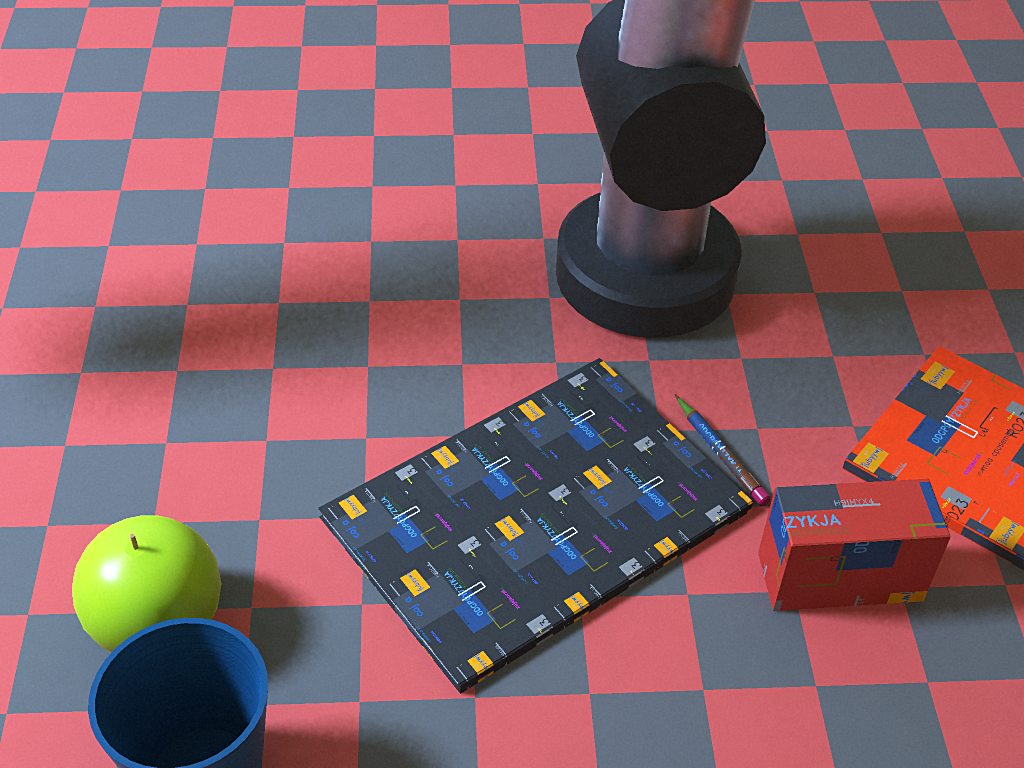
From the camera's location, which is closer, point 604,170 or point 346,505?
point 346,505

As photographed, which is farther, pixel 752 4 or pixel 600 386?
pixel 600 386

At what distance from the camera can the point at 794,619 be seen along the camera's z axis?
757 mm

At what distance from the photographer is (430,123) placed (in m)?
1.053

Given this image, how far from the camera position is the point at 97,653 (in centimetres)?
73.2

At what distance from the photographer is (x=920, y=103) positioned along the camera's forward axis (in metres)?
1.085

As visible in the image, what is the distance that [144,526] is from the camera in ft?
2.319

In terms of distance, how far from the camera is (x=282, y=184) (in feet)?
3.278

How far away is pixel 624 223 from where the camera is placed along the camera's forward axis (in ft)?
2.851

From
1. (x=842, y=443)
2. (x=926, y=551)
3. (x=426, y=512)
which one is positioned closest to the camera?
(x=926, y=551)

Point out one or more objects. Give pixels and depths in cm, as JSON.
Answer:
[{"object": "book", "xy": [531, 520], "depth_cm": 78.7}]

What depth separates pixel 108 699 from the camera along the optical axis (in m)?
0.637

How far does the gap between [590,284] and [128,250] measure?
319 mm

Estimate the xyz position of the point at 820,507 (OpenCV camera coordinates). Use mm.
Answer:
(163, 65, 733)

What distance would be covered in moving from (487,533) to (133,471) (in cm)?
21.4

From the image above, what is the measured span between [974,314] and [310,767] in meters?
0.526

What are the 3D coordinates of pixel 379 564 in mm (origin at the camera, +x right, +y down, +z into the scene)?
(-73, 99, 764)

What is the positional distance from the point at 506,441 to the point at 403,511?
7.9 cm
